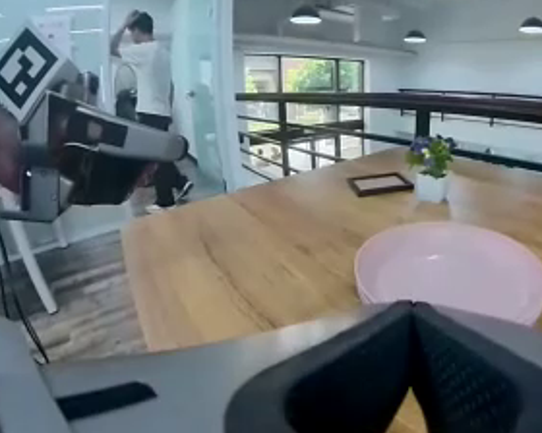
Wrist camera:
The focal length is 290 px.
**What depth does the camera see the spot at pixel [215, 157] at (meters)? Roughly is fine.**
It's 3.3 metres away.

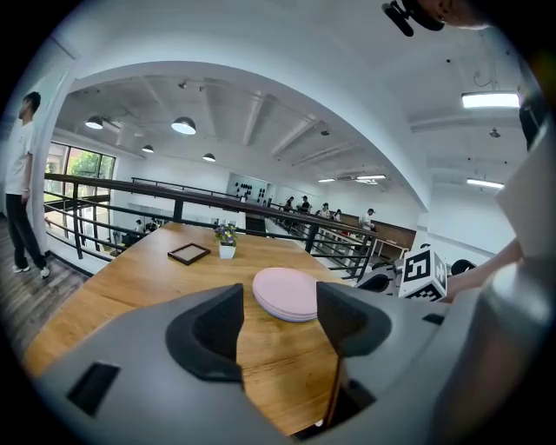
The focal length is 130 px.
**What depth does the camera see the spot at pixel [188, 281] at (meters)? Roughly is fine.**
It's 0.3 metres away.

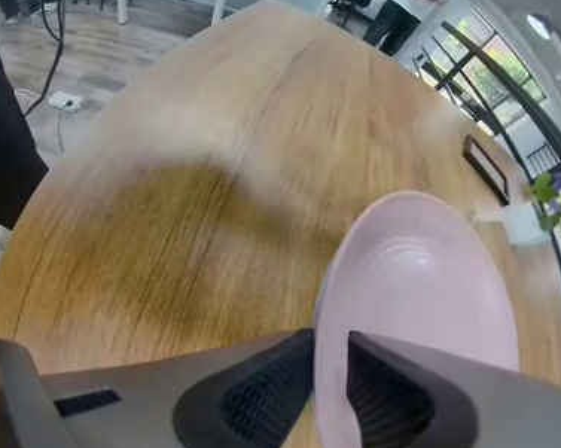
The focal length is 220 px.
**What depth does the camera see the spot at pixel [200, 160] at (meters)? Roughly is fine.**
It's 0.2 metres away.

